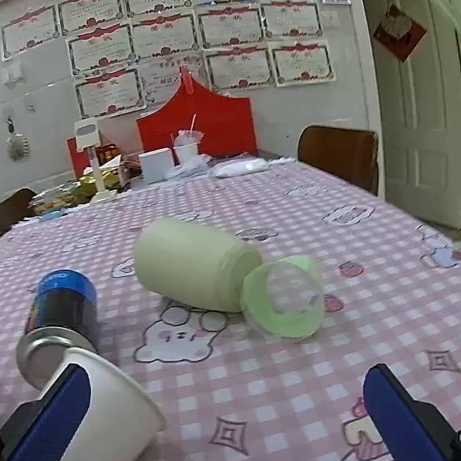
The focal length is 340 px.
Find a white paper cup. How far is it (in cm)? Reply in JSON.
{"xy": [121, 421], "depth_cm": 15.3}
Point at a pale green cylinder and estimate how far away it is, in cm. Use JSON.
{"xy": [192, 263], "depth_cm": 28.2}
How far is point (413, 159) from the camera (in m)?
2.024
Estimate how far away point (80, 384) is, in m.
0.102
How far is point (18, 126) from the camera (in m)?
1.169
